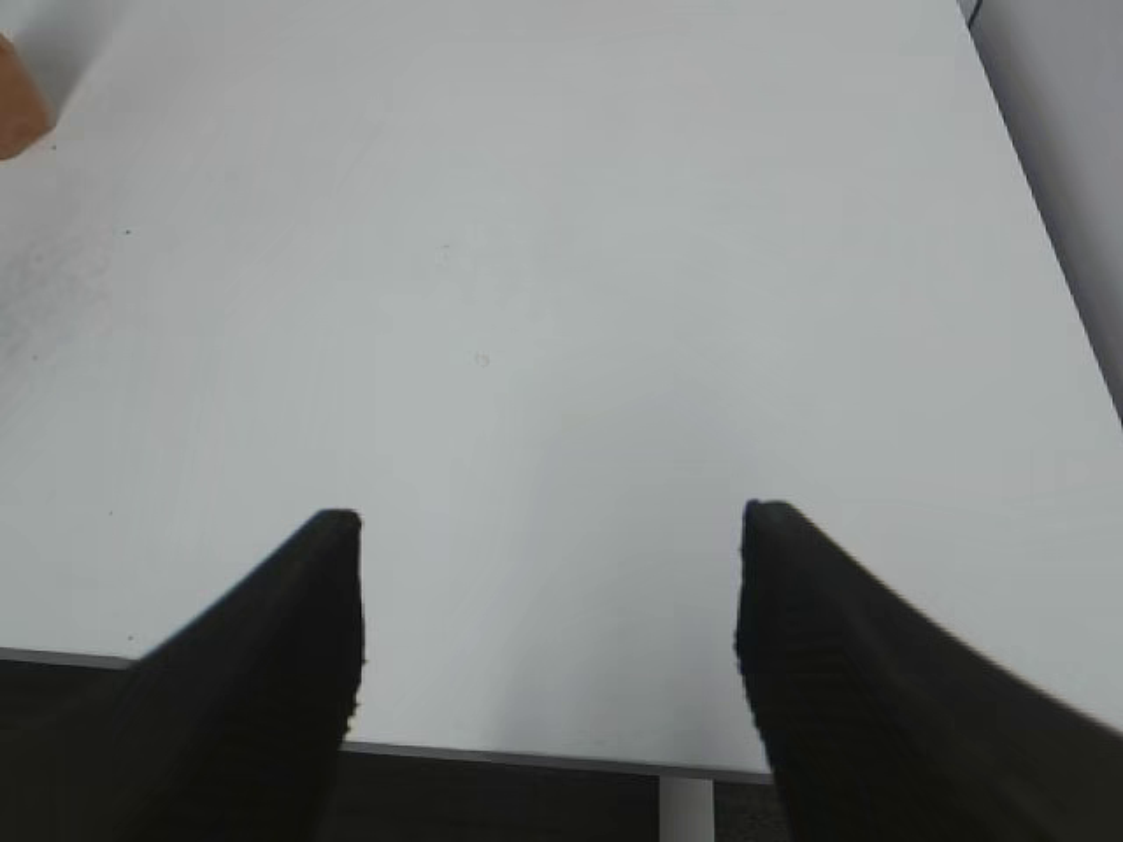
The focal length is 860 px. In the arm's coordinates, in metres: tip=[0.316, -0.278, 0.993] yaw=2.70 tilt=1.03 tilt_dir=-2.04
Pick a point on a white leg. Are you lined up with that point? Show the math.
White leg: pixel (685, 799)
Going straight down, the gripper lands at: (523, 824)
Gap right in the picture ≈ 0.063 m
Gap up in the picture ≈ 0.012 m
Picture right, in the arm's axes = (cos(yaw), sin(yaw)) = (cos(2.70), sin(2.70)) = (-0.904, 0.427)
Picture up, in the arm's axes = (-sin(yaw), cos(yaw)) = (-0.427, -0.904)
Move = gap right × picture right + gap up × picture up = 0.063 × (-0.904, 0.427) + 0.012 × (-0.427, -0.904) = (-0.062, 0.016) m
Goal = tip + move = (0.316, -0.278) + (-0.062, 0.016) = (0.254, -0.262) m
Distance to move = √((-0.062)² + 0.016²) = 0.064 m
Lined up (within 0.02 m)? 0.064 ≥ 0.02, so no
